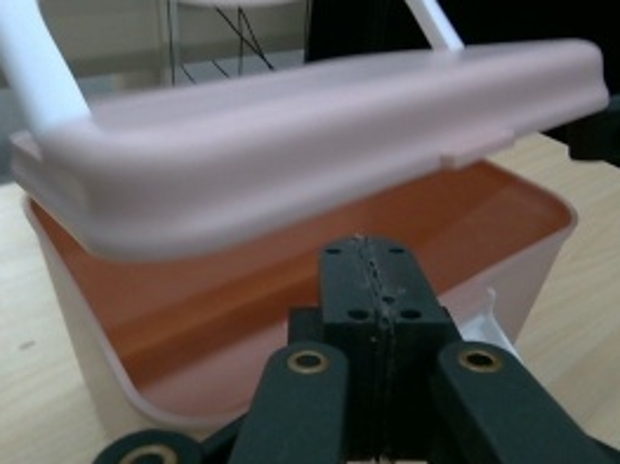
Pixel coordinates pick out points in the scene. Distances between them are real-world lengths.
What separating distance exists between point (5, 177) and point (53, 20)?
541 millimetres

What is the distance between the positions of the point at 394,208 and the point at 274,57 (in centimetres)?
159.9

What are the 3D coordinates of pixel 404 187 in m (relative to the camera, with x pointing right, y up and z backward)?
(0.060, 0.028, -0.325)

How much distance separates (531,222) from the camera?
26.1 cm

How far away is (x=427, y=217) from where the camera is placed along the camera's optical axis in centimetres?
31.7

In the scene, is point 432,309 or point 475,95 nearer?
point 432,309

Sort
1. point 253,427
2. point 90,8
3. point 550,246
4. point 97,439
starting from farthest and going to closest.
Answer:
point 90,8 > point 97,439 > point 550,246 > point 253,427

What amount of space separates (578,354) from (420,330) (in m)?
0.319

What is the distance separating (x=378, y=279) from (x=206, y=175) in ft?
0.159

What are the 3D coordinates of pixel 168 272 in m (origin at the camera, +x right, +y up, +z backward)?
(-0.083, -0.024, -0.300)

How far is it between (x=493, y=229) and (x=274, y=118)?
0.191 metres

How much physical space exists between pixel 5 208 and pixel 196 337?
224 millimetres

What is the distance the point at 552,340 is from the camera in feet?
1.151

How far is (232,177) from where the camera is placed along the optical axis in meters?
0.122

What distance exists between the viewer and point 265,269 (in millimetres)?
354

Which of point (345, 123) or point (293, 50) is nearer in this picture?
point (345, 123)

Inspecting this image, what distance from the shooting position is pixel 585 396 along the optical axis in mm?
314

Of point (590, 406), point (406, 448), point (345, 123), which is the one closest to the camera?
point (406, 448)

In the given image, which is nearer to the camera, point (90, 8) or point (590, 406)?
point (590, 406)

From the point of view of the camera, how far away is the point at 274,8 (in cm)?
170.0

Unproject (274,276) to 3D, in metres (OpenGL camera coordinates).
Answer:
(-0.025, -0.032, -0.363)

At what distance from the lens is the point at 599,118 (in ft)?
0.697

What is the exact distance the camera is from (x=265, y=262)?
0.352 m
